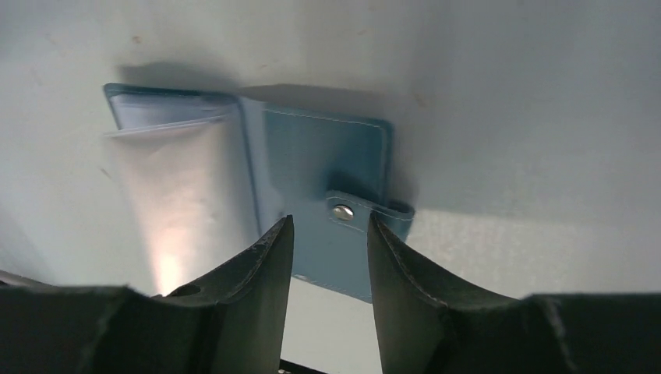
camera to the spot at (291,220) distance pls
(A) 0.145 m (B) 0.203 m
A

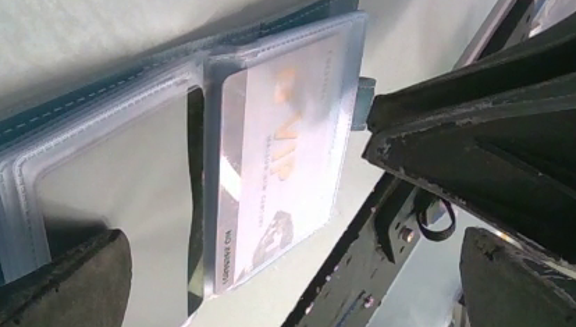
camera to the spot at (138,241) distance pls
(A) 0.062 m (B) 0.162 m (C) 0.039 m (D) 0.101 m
B

